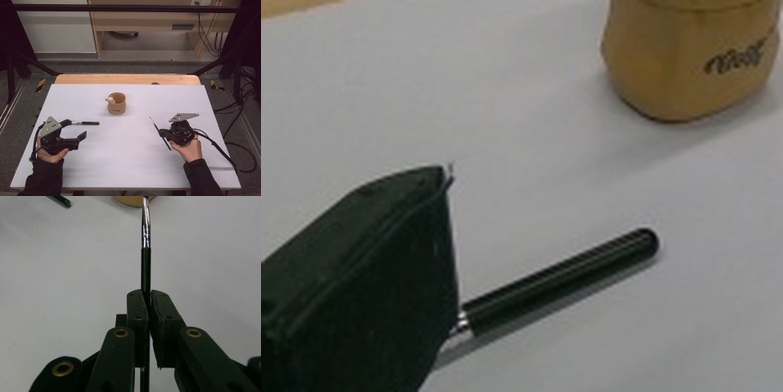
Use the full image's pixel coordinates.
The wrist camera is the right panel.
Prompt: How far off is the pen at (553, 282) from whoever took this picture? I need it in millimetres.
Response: 239 mm.

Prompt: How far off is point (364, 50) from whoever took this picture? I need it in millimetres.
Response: 368 mm.

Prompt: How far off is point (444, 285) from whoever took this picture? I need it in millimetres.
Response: 96 mm.

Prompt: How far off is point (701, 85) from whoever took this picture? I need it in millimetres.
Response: 284 mm.

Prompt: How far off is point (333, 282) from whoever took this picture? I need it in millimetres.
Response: 72 mm.

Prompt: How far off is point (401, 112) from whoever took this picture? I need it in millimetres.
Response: 329 mm.

